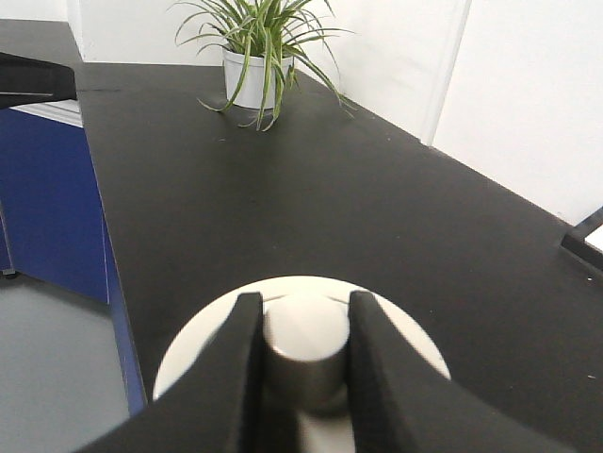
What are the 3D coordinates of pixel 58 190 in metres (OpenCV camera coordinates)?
(-0.685, -0.055, 1.310)

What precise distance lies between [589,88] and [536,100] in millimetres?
99

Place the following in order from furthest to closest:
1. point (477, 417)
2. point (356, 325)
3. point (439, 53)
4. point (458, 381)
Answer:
point (439, 53)
point (458, 381)
point (356, 325)
point (477, 417)

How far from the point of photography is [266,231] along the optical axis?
680 millimetres

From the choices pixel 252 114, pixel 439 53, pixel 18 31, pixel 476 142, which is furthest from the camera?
pixel 18 31

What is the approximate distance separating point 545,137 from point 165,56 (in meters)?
1.129

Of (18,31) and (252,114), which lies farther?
(18,31)

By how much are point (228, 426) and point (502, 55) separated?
1005 millimetres

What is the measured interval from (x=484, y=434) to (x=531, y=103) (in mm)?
939

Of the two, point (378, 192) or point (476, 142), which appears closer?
point (378, 192)

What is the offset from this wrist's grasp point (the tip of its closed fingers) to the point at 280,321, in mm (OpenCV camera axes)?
(-6, -1, -1)

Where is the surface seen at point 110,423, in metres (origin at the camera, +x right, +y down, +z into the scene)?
(-0.493, 0.545, 1.195)

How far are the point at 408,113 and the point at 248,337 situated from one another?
1.164 m

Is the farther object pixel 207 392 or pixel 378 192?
pixel 378 192

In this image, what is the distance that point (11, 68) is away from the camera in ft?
1.096

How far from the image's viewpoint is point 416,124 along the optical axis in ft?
3.838

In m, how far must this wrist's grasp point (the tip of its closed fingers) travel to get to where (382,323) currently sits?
0.028

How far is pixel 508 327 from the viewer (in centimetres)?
56.4

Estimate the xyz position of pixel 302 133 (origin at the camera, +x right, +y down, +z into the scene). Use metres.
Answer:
(-0.001, -0.178, 1.084)

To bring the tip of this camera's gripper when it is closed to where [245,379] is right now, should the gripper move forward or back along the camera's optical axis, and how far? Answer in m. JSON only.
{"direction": "back", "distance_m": 0.037}

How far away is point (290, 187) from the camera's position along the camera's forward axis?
0.823 meters

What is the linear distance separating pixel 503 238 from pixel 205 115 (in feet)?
2.316

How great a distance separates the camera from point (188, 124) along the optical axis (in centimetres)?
103.5

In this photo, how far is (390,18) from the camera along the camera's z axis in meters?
1.217

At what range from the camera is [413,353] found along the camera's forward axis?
0.087m

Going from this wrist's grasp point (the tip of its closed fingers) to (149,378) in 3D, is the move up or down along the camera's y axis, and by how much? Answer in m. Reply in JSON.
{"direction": "down", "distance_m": 0.124}

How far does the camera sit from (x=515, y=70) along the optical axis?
35.50 inches
